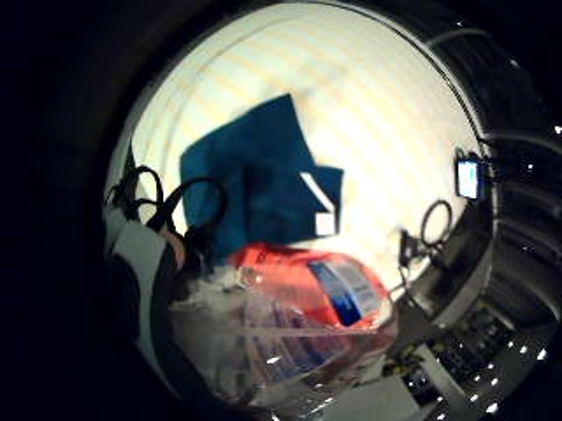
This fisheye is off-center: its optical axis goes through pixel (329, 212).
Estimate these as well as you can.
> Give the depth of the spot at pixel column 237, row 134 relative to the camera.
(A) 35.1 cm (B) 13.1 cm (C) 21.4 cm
(C)
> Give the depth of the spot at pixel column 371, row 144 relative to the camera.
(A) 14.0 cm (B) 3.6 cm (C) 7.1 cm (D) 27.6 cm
(D)
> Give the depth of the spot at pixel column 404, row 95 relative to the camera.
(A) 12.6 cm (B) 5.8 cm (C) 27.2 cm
(C)
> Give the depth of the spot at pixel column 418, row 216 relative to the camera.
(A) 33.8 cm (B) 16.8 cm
(A)
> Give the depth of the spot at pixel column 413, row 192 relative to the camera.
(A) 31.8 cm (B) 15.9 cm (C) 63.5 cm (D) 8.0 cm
(A)
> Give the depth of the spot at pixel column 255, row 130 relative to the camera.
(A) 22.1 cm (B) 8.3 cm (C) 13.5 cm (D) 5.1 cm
(A)
